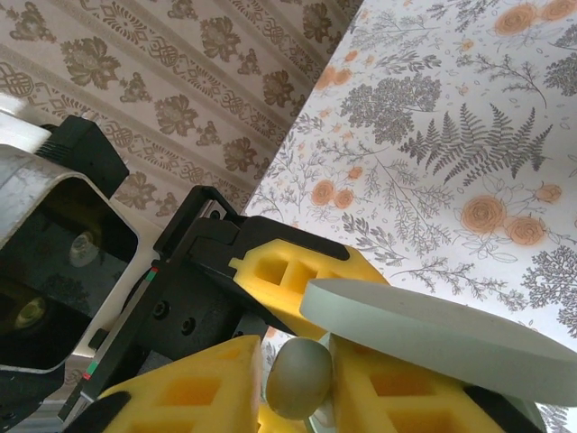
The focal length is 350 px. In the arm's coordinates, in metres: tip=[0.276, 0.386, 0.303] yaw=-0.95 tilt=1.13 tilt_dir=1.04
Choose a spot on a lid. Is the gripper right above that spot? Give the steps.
Lid: at (470, 345)
Where the gripper would land: (295, 350)
Offset right in the picture ≈ 0.045 m
Offset up in the picture ≈ -0.005 m
Picture right, in the arm's axes = (cos(yaw), sin(yaw)) = (cos(-0.95), sin(-0.95)) = (0.582, -0.813)
Picture up, in the arm's axes = (-sin(yaw), cos(yaw)) = (0.813, 0.582)
Move = offset right * picture right + offset up * picture up = 0.045 * (0.582, -0.813) + (-0.005) * (0.813, 0.582) = (0.022, -0.039) m
Goal = tip + move = (0.276, 0.386) + (0.022, -0.039) = (0.298, 0.347) m
Length of the move = sqrt(0.022^2 + (-0.039)^2) = 0.045 m
Lined up (within 0.02 m)? 0.045 >= 0.02, so no
